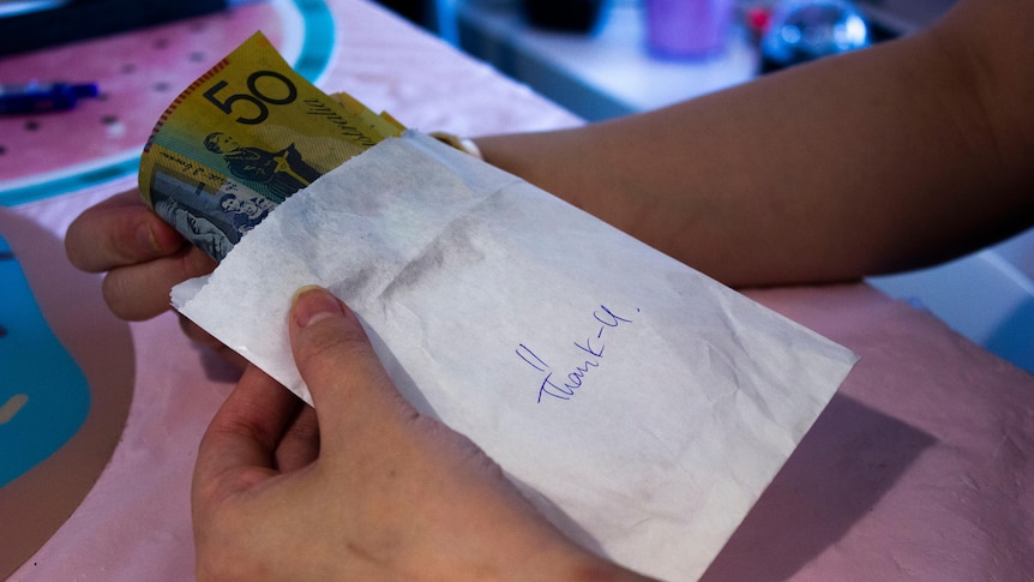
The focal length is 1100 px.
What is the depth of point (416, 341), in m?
0.309
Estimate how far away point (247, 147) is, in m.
0.358
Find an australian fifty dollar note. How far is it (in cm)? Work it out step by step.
Pixel: (247, 145)
Edge pixels: (144, 198), (348, 95)
Size in pixels = √((348 - 144)² + (198 - 95)²) = 229 px
True size ≈ 7.4 cm
Depth = focal length · true size / size in pixels = 1100 · 7.4 / 229 = 35.5 cm
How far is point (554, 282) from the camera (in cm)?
32.1
